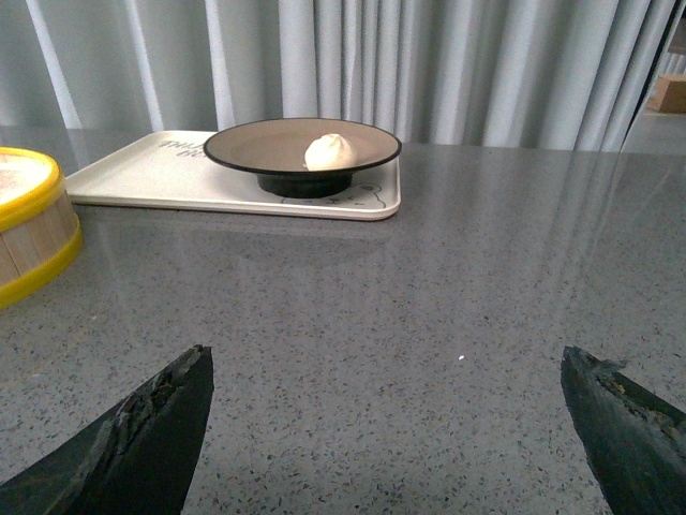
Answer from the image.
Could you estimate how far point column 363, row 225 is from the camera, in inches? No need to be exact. 17 in
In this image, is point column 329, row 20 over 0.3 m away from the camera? yes
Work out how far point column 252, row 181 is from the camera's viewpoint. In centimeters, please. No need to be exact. 52 cm
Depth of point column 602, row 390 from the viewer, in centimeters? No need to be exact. 8 cm
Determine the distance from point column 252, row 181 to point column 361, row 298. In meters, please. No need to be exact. 0.27 m
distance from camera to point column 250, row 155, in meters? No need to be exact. 0.52 m
